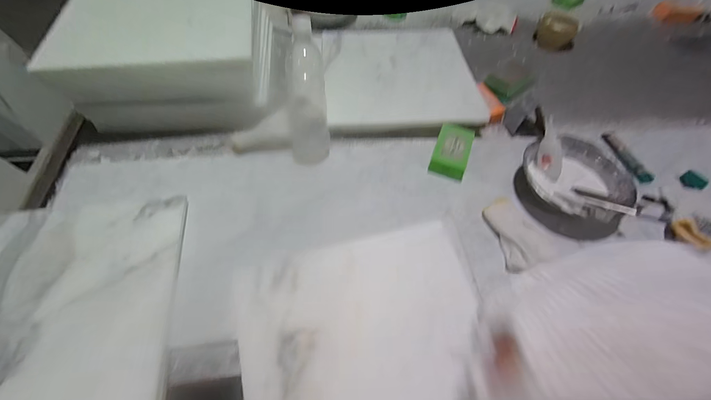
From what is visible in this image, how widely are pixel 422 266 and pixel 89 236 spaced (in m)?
0.456

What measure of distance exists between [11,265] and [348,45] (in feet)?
2.179

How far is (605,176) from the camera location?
518 mm

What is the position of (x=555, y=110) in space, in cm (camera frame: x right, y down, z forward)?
(41.1, -18.3, 64.7)

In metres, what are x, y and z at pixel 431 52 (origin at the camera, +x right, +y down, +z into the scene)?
(0.166, -0.323, 0.689)

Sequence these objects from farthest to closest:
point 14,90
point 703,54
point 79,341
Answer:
point 14,90 > point 703,54 > point 79,341

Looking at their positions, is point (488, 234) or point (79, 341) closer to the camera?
point (79, 341)

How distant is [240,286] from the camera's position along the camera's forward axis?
1.340 feet

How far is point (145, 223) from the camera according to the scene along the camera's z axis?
442mm

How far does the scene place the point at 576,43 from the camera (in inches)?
32.10

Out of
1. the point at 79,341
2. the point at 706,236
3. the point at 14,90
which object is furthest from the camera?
the point at 14,90

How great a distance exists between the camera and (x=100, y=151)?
544 mm

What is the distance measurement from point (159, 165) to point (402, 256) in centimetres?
42.3

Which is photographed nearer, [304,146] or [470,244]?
[470,244]

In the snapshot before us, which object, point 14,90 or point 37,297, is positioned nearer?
point 37,297

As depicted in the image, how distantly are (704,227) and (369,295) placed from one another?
0.521m

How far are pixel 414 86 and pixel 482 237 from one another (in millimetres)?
330

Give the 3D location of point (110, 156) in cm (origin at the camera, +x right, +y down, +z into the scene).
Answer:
(-41.8, -7.4, 53.8)

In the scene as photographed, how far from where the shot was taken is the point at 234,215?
472 mm

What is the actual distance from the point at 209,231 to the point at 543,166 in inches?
21.09

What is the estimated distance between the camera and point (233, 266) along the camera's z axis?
0.426m

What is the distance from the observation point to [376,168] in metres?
0.540

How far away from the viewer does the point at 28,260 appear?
0.406 m
